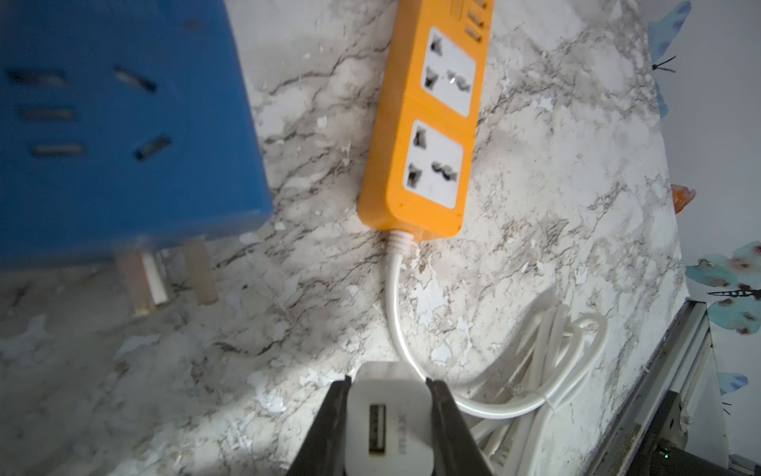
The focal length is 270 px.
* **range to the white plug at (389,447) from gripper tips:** 22 mm
